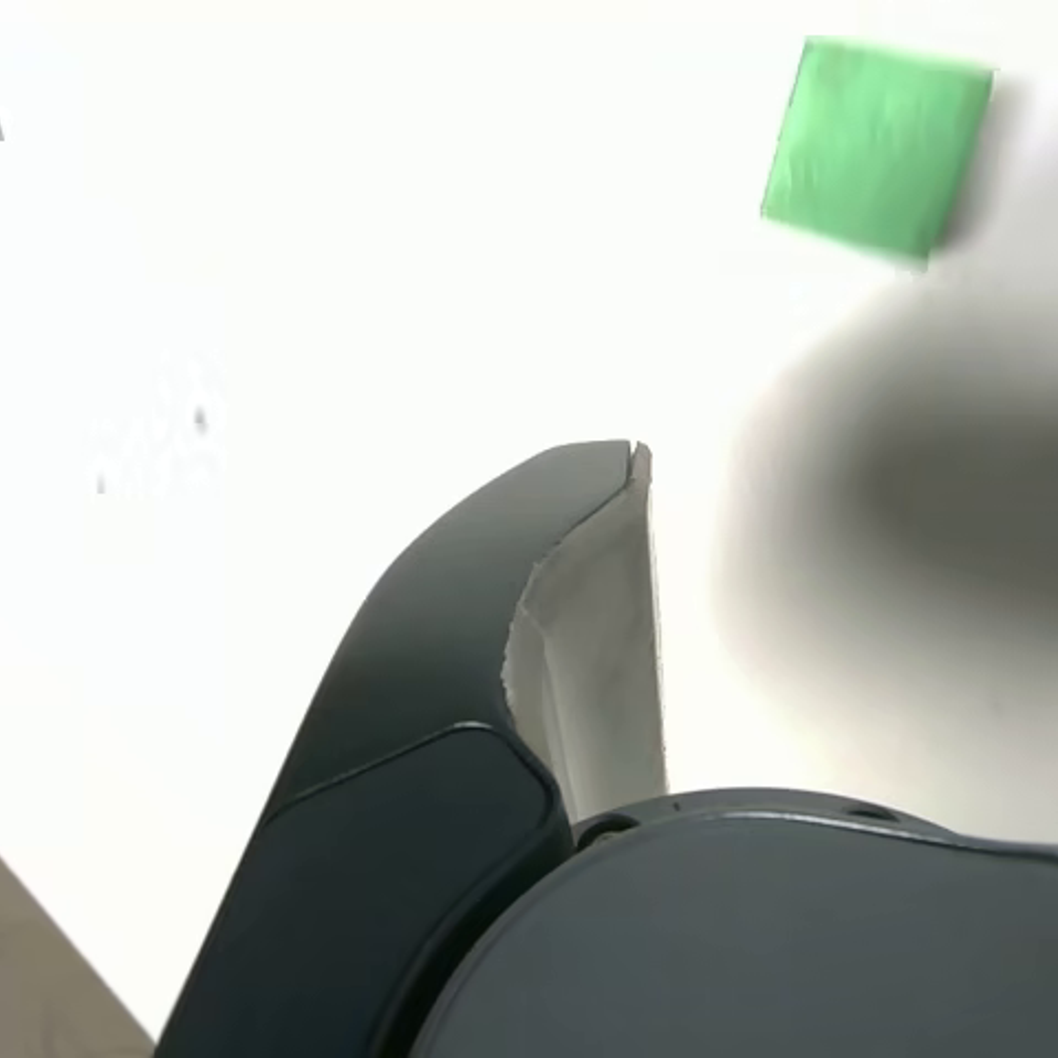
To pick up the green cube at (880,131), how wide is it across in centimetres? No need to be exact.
4
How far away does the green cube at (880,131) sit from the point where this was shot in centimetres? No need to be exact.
18
